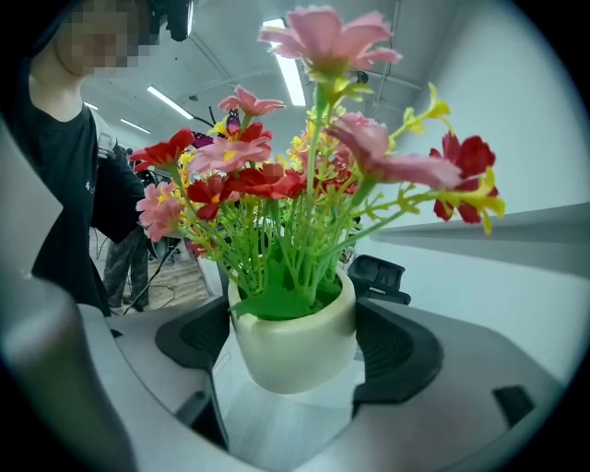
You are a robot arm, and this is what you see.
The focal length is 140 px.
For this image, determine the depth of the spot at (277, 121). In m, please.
2.75 meters.
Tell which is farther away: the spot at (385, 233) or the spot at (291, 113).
The spot at (291, 113).
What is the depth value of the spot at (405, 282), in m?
1.00 meters.
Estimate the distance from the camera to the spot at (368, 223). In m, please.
2.26 meters.
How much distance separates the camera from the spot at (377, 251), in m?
1.90 meters.
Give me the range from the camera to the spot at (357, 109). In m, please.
1.68 meters.
